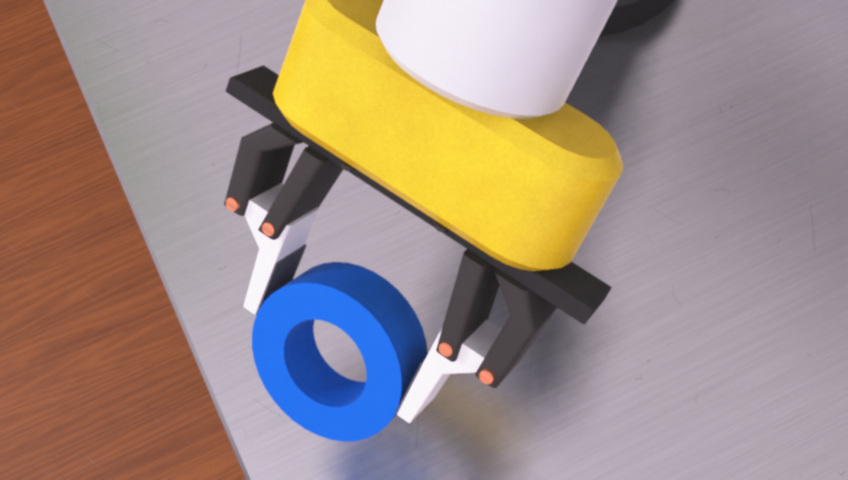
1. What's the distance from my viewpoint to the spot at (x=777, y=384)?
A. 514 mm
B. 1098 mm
A. 514 mm
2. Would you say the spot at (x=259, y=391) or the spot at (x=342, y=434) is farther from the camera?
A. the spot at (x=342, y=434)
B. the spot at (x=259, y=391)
B. the spot at (x=259, y=391)
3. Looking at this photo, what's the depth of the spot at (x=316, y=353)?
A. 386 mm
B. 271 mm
A. 386 mm
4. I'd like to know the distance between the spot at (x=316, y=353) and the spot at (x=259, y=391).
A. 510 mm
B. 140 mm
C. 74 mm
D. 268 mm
B. 140 mm
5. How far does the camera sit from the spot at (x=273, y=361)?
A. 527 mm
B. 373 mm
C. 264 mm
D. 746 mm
B. 373 mm
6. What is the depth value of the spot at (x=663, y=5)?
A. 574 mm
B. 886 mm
A. 574 mm
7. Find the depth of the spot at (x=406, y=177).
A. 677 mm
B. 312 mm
B. 312 mm
